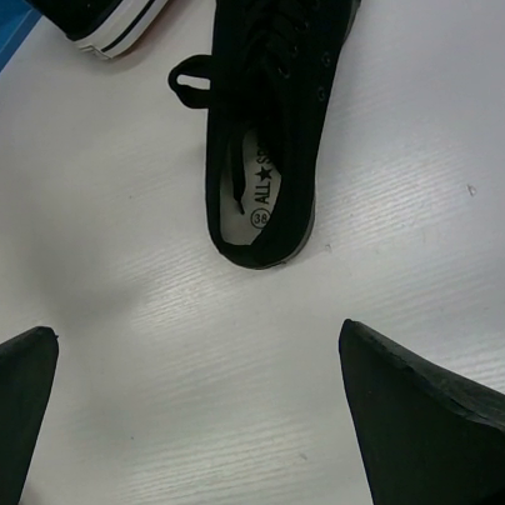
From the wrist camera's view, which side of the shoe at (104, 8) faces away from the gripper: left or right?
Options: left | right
left

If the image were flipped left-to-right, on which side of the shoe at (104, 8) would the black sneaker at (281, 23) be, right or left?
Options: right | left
left

